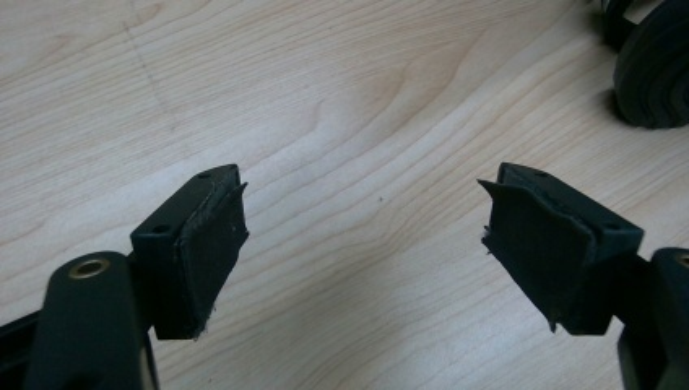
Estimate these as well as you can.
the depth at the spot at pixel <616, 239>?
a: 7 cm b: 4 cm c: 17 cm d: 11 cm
a
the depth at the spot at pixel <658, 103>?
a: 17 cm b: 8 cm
a
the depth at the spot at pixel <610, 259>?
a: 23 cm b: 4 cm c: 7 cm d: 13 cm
c
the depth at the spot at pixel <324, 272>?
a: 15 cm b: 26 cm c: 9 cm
a
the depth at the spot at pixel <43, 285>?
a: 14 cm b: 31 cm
a
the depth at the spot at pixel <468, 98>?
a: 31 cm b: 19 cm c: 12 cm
b
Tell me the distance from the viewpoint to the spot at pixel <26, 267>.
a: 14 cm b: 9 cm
a
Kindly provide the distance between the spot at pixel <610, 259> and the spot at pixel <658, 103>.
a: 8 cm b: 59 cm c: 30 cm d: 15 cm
d
